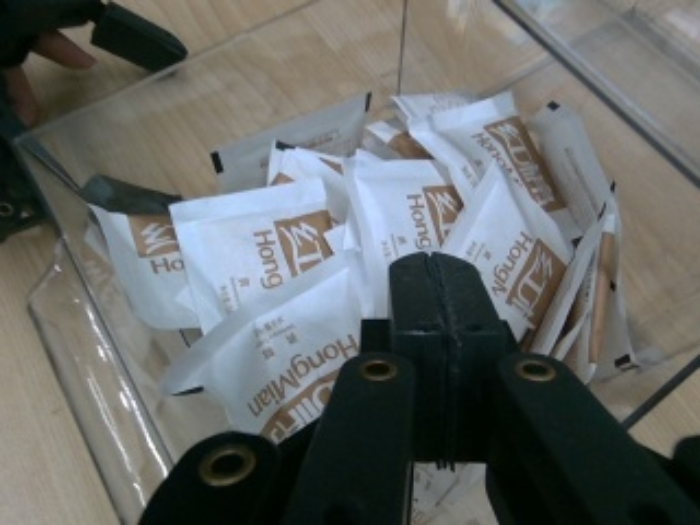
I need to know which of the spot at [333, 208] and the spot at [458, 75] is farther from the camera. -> the spot at [458, 75]
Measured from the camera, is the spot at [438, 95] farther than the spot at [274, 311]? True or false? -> true
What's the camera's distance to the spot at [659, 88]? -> ~257 millimetres
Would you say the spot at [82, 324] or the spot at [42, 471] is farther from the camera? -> the spot at [42, 471]
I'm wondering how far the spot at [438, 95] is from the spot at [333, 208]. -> ~74 millimetres
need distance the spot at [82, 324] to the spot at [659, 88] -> ~300 millimetres
